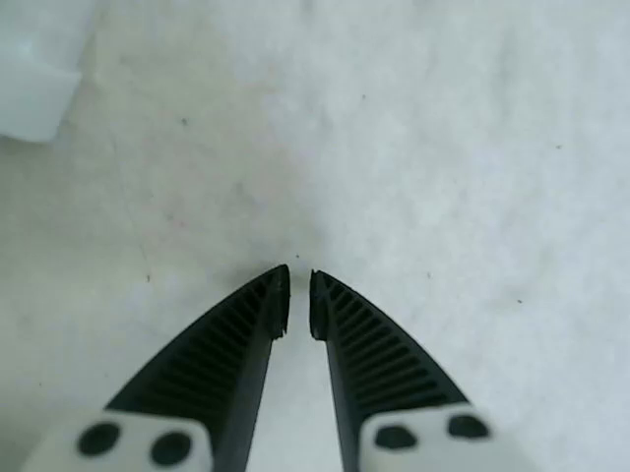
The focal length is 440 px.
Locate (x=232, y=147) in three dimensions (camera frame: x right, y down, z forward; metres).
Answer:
(-0.024, -0.024, 0.120)

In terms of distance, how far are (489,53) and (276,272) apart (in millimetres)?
81

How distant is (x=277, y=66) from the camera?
11.4 centimetres

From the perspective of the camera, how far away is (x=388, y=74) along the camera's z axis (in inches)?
4.55

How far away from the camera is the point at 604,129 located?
12.2 cm

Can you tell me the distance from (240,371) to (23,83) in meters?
0.089

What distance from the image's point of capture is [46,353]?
0.448ft

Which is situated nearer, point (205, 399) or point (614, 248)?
point (205, 399)

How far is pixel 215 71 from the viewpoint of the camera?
0.114 m

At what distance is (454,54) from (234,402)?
0.098m

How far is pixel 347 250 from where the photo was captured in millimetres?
130

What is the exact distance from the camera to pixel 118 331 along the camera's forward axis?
13.5cm

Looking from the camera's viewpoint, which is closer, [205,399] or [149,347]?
[205,399]

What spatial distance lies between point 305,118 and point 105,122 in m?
0.052

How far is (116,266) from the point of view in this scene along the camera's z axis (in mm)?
129

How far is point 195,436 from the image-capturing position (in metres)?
0.070

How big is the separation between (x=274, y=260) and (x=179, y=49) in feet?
0.200

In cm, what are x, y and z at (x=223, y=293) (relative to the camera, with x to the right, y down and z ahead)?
(-3.0, 1.7, 13.3)

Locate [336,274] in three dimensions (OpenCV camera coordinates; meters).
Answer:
(0.004, 0.012, 0.133)

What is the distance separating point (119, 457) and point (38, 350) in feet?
0.295

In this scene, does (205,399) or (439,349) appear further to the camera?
(439,349)
